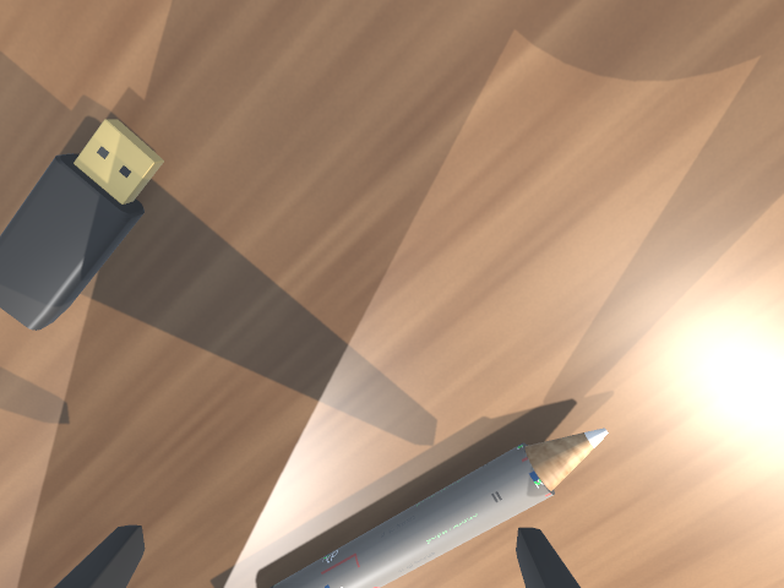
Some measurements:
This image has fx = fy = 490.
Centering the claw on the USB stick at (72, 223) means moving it 5 centimeters to the left and 7 centimeters up.
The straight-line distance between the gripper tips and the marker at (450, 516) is 3 centimeters.
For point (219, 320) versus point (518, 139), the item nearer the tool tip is point (219, 320).
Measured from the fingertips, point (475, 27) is 11 centimeters away.
